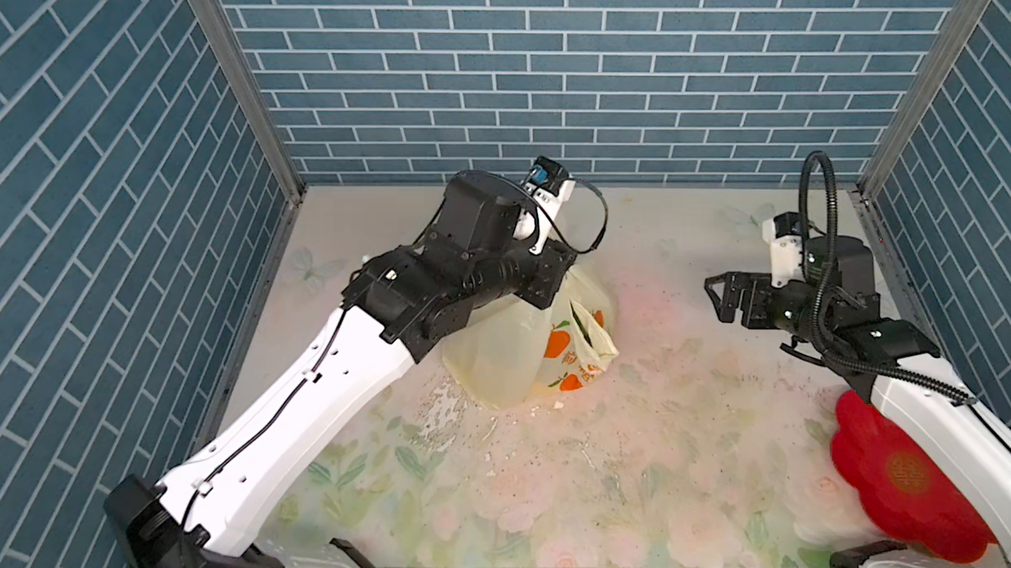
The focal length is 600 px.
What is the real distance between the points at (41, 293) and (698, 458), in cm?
84.0
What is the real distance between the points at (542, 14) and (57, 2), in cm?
62.2
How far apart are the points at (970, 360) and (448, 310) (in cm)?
91.7
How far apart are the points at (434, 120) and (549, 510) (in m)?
0.715
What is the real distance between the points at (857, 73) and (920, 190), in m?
0.254
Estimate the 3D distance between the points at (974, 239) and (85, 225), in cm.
125.1
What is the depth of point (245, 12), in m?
0.975
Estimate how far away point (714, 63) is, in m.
1.051
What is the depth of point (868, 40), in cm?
102.2
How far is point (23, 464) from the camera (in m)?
0.632
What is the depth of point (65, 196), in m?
0.688
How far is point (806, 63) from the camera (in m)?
1.054
